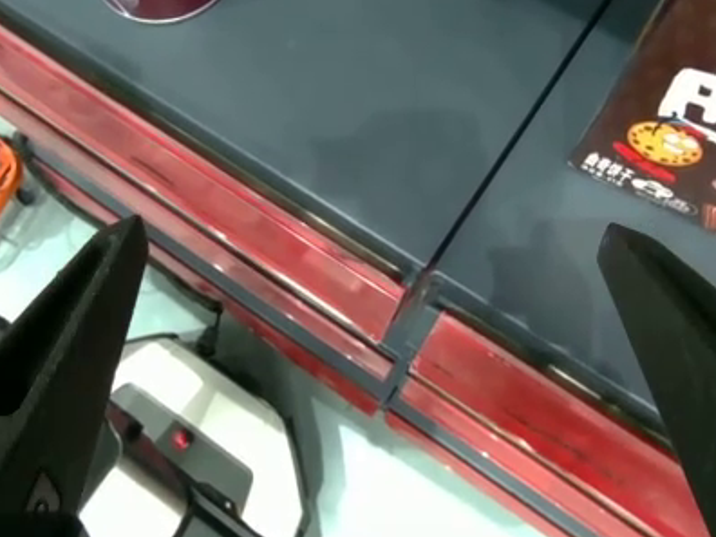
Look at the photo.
Input: Range to the spot at (49, 89)? No need to be exact.
Output: 26 centimetres
Input: How far into the scene is the spot at (286, 420), counting from the camera? No need to be exact.
Output: 94 centimetres
Input: Taking the spot at (606, 456) as the reference, how far behind it is the spot at (320, 508) in depth? No need to be exact.
Output: 79 centimetres
Input: How far from the camera would you say the spot at (550, 293) is? No need to be exact.
Output: 22 centimetres
Input: If I drew a straight line from the spot at (286, 420) to the spot at (320, 508), how long would it be? No need to be exact.
Output: 19 centimetres
Input: What distance is the spot at (657, 64) from the camera at? No need to be exact.
Output: 17 centimetres
Input: Checking: how far is the spot at (602, 467) from my camera right now? No need to be exact.
Output: 22 centimetres
